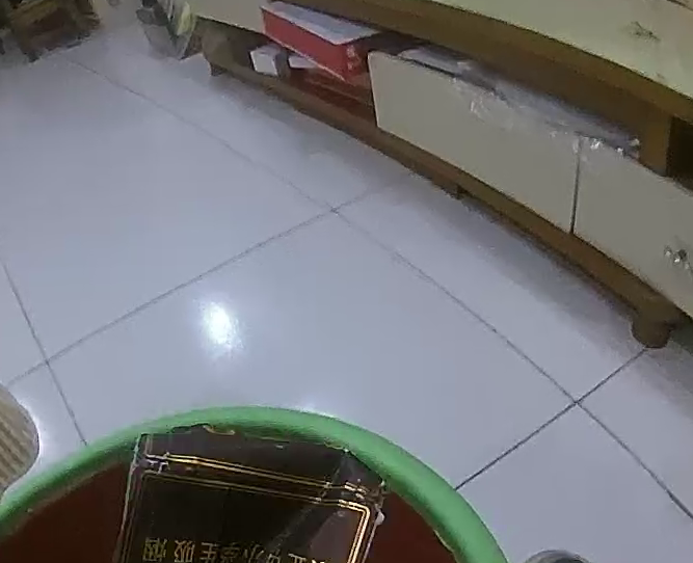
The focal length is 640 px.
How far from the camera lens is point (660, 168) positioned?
2.541 ft

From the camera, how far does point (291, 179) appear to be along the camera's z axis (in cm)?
134.0

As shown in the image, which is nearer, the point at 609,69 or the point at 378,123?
the point at 609,69

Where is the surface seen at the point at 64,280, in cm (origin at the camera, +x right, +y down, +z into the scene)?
(-54.6, -1.8, 117.9)

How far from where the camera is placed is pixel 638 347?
2.955 ft

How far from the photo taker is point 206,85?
186.5cm

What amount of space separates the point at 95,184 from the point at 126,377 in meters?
0.713

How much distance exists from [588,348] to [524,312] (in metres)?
0.117

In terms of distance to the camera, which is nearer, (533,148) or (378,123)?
(533,148)

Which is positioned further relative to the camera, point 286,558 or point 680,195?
point 680,195

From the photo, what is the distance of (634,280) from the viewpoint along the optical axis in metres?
0.897

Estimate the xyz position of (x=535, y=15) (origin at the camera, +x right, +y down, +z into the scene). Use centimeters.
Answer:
(29.5, -41.2, 88.0)

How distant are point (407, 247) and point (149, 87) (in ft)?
4.053

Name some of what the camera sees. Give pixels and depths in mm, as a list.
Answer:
- long TV cabinet [521, 73]: 920 mm

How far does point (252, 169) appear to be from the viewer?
1399 millimetres

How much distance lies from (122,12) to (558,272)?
2579 mm

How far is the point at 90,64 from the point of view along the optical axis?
7.642 feet

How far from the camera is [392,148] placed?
1.330 m
